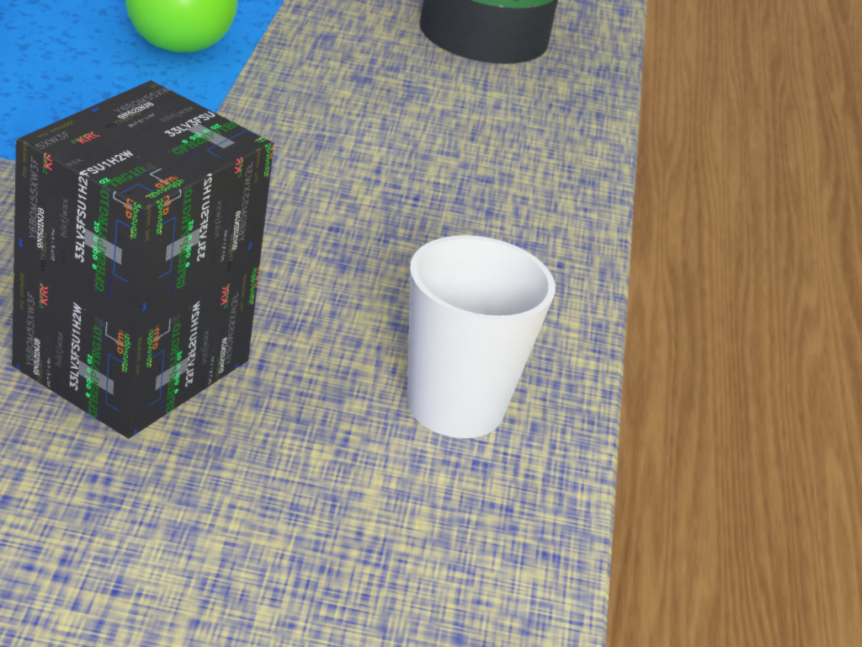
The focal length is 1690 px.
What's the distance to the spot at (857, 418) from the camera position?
90.1 inches.
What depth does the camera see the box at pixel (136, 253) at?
27.0 inches.
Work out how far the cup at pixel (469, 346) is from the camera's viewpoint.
29.1 inches.
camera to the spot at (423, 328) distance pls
29.4 inches.
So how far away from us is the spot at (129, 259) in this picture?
27.2 inches.
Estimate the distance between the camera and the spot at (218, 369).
30.7 inches.
